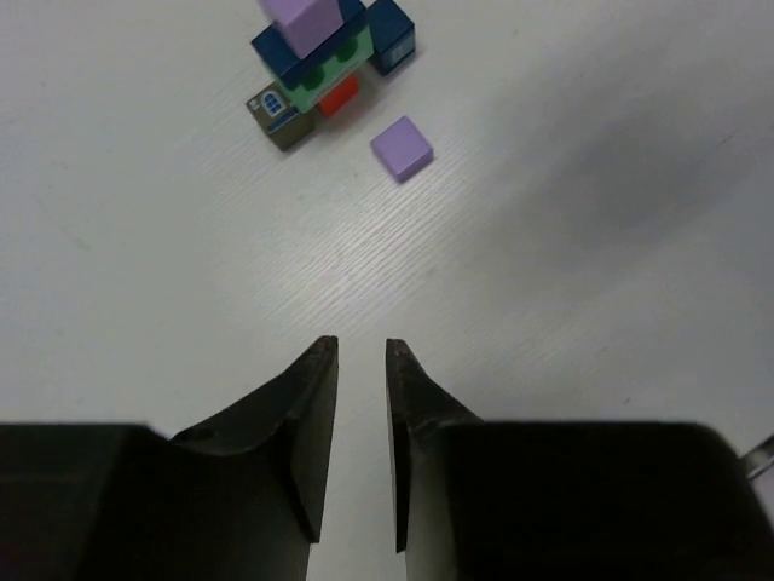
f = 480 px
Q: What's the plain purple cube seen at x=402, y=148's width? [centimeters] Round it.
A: Roughly 3 centimeters.
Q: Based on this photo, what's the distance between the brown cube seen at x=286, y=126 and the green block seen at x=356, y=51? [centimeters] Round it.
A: About 6 centimeters.
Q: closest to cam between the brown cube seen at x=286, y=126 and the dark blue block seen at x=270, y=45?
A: Looks like the dark blue block.
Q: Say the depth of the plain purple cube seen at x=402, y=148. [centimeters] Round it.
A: About 31 centimeters from the camera.
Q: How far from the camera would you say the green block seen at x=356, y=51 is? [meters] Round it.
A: 0.28 meters.
